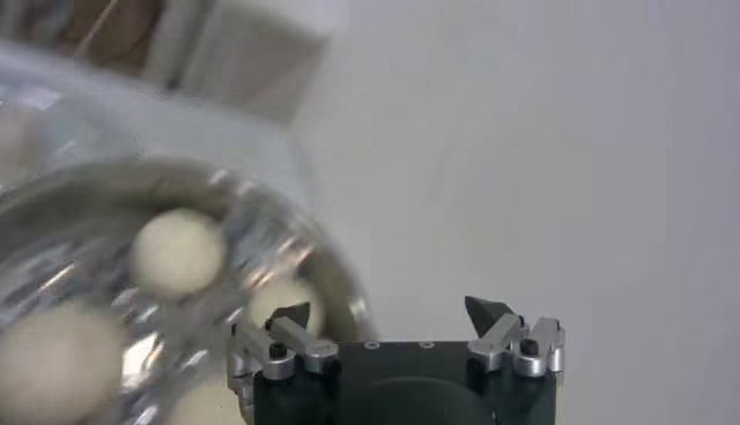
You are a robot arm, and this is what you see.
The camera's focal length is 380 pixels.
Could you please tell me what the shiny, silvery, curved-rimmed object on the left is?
It appears to be a round metal bowl or pan.

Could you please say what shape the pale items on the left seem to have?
They look round, like balls or buns.

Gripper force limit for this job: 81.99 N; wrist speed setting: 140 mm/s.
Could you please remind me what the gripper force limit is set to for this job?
81.99 N

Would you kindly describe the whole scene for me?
A gripper with a black body and silver-coloured finger links reaches in from the bottom of a slightly blurry view. To the left is a shiny metal container holding several pale items, and the right side is mostly a plain, light grey surface.

Between the spot at pixel <487, 120> and the spot at pixel <237, 230>, which is at greater depth?
spot at pixel <487, 120>

